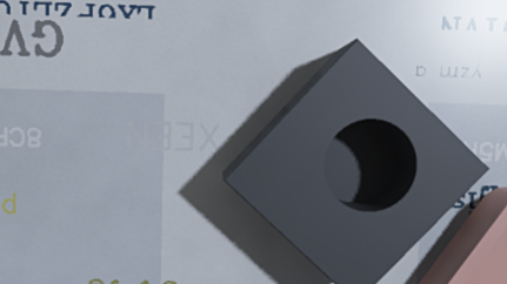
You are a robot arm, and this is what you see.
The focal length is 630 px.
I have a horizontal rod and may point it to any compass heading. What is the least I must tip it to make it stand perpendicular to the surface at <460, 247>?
about 0°

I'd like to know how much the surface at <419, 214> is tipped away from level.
about 0°

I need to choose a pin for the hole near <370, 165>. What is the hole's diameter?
about 0.029 m

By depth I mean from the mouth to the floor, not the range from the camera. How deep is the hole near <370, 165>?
about 0.026 m

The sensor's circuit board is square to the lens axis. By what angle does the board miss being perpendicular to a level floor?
about 86°

